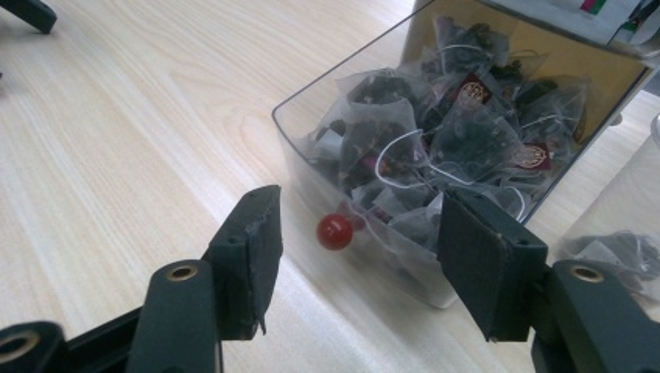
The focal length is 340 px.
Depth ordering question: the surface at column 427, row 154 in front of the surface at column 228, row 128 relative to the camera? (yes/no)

yes

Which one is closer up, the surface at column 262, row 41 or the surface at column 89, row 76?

the surface at column 89, row 76

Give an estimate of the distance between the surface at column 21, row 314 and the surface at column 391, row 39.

23.7 cm

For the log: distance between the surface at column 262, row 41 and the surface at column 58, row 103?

17.8 cm

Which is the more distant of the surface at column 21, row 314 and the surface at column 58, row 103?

the surface at column 58, row 103

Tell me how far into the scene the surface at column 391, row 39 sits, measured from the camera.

20.2 cm

